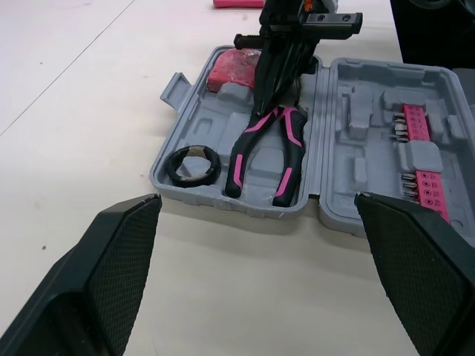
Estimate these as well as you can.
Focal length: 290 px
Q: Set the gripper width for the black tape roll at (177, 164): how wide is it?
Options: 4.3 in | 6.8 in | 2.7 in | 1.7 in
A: 1.7 in
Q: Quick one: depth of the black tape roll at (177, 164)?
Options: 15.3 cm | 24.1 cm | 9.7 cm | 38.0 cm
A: 24.1 cm
